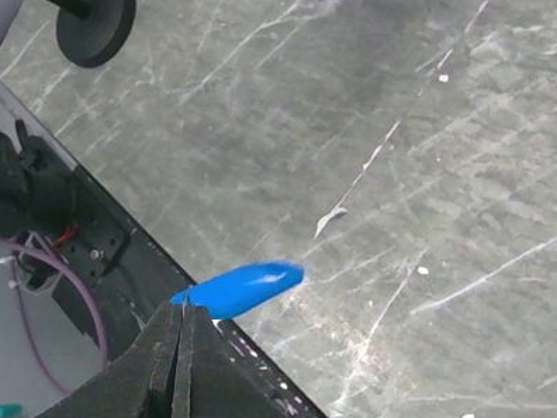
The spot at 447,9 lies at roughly 18.9 inches from the camera.
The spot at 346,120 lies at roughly 19.8 inches from the camera.
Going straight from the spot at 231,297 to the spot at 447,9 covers 15.2 inches.
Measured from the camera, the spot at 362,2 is 20.2 inches away.
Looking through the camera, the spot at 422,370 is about 17.6 inches away.
